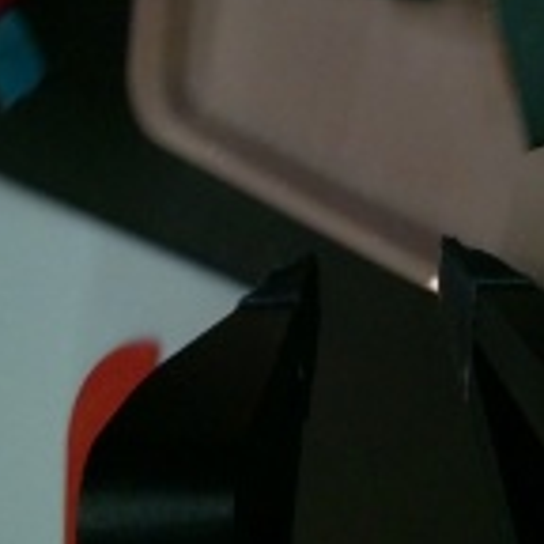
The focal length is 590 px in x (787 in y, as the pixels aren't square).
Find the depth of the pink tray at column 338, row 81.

~8.9 in

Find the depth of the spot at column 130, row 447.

~3.1 in

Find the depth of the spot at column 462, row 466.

~9.5 in

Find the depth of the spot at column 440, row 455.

~9.6 in

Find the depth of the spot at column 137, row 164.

~10.4 in

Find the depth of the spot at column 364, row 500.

~10.3 in

